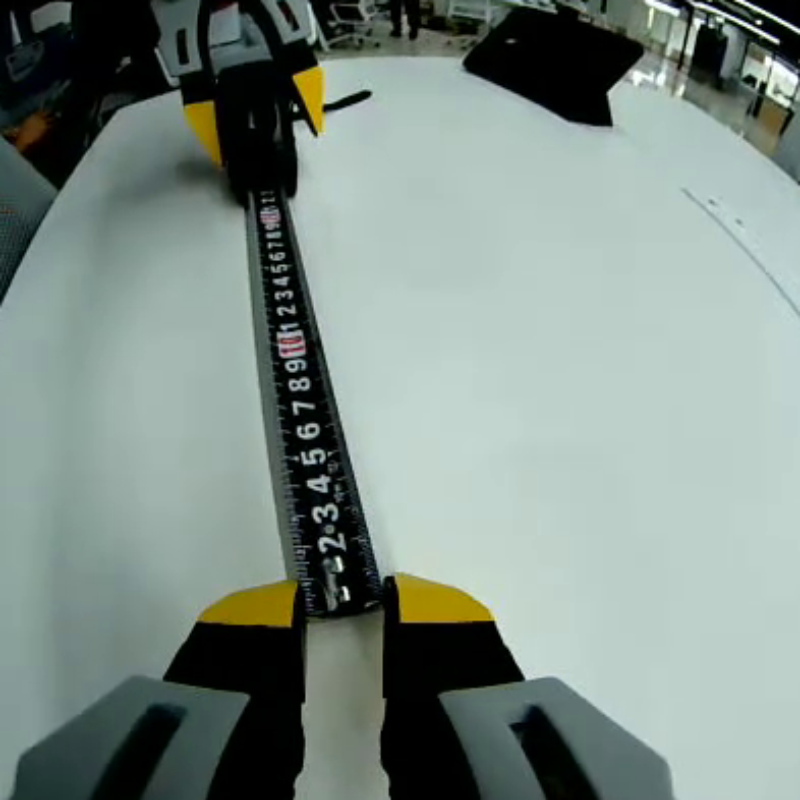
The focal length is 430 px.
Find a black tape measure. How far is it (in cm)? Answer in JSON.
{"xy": [316, 493], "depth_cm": 13.5}
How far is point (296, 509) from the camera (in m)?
0.13
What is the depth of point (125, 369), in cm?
18.2
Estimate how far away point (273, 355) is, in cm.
17.3
